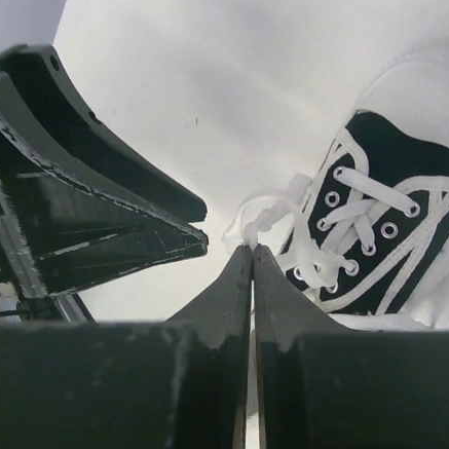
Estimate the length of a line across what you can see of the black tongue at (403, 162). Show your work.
True size ≈ 2.9 cm
Edges: (392, 186), (415, 138)
Size in the image = √((415 - 392)² + (186 - 138)²) = 53 px
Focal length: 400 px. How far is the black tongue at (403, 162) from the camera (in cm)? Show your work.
Depth = focal length · true size / size in the image = 400 · 2.9 / 53 = 21.9 cm
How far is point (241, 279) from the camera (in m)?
0.106
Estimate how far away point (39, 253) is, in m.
0.179
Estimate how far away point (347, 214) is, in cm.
21.4
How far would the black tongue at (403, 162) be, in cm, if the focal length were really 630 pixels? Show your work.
Depth = focal length · true size / size in the image = 630 · 2.9 / 53 = 34.5 cm
